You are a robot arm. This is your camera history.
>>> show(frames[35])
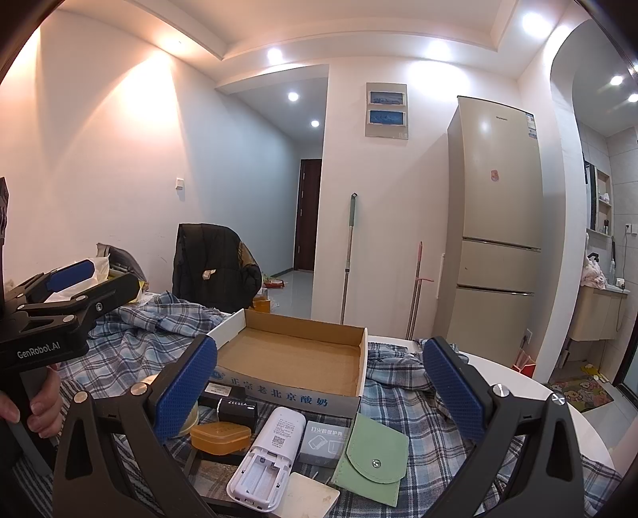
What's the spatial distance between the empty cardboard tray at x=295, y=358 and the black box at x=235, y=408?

about 16.8 centimeters

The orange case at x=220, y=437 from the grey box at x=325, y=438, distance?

about 10.1 centimeters

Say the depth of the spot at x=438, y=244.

about 155.1 centimeters

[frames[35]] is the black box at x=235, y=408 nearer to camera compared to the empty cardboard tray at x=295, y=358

yes

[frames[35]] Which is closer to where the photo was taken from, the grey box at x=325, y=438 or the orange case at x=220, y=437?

the orange case

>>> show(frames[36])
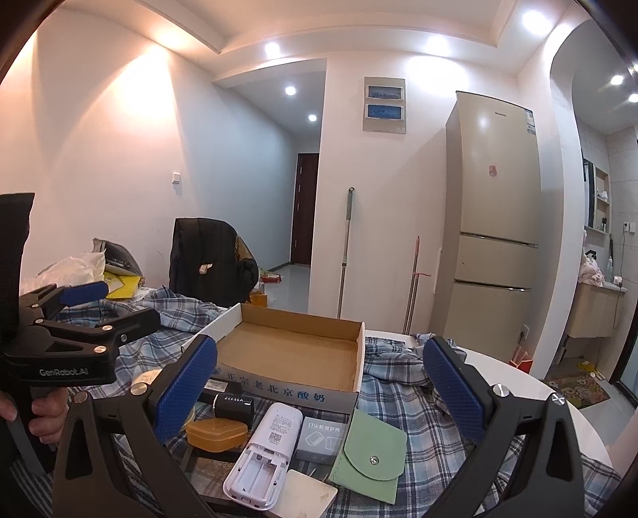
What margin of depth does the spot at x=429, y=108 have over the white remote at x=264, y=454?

about 124.5 centimeters

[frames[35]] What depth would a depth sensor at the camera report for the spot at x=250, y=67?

about 171.7 centimeters

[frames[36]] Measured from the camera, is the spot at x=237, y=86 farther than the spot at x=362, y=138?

yes

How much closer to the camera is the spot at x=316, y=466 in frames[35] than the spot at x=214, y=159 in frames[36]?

210.8 centimeters

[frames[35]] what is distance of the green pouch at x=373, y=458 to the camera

about 16.9 centimeters

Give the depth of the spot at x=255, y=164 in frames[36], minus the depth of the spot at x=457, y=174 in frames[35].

190.8 centimeters

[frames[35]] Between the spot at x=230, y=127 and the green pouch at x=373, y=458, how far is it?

about 302.3 centimeters

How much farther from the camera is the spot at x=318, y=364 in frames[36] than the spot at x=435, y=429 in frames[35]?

13.6 centimeters

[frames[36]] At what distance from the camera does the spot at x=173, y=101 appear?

about 150.9 centimeters

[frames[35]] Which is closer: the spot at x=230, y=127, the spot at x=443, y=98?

the spot at x=443, y=98

